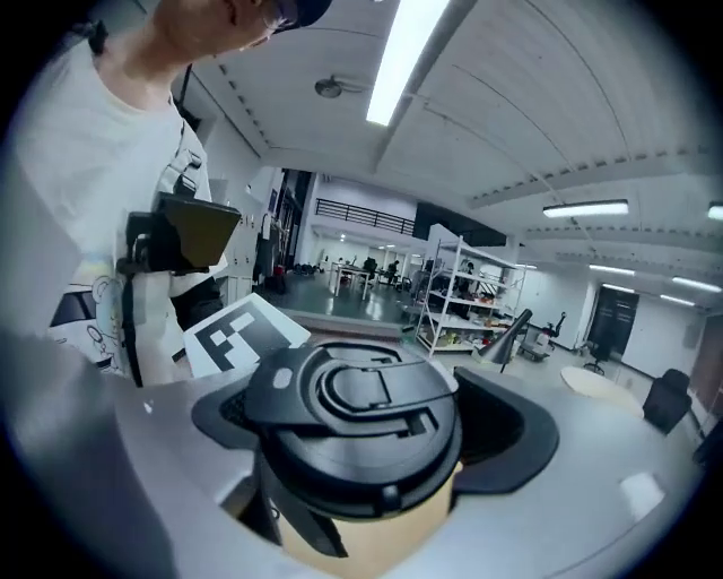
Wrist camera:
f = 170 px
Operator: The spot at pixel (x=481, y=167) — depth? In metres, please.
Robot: Approximately 1.639m
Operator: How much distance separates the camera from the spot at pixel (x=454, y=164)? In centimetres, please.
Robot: Approximately 177.3cm
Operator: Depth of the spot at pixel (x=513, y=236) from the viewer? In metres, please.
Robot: Approximately 2.892m
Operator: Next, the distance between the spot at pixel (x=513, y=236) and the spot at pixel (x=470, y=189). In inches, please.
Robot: Approximately 66.7in
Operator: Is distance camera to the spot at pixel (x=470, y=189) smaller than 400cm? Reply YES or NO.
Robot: YES
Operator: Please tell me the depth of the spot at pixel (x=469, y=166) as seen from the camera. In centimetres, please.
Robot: Approximately 171.5cm
